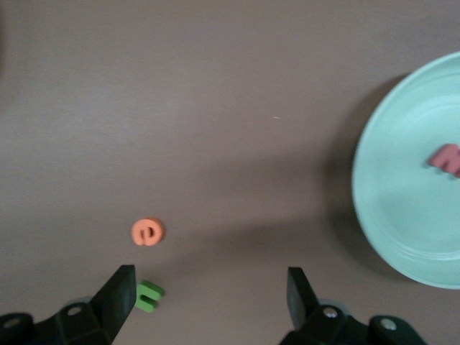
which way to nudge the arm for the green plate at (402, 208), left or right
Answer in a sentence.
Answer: From the hand's current position, the green plate at (402, 208) is to the right.
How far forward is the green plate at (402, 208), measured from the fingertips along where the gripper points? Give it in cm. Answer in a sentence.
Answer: To be level with the green plate at (402, 208), the gripper must still advance 8.6 centimetres.
